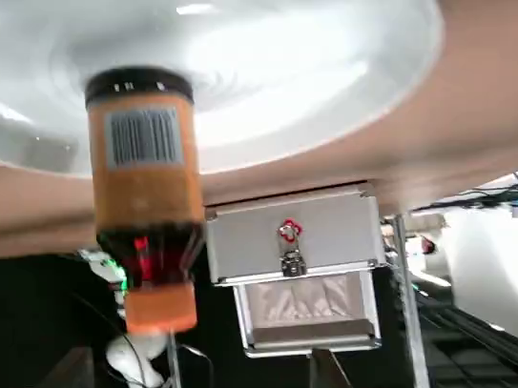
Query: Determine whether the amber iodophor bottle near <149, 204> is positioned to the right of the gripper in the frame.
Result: No
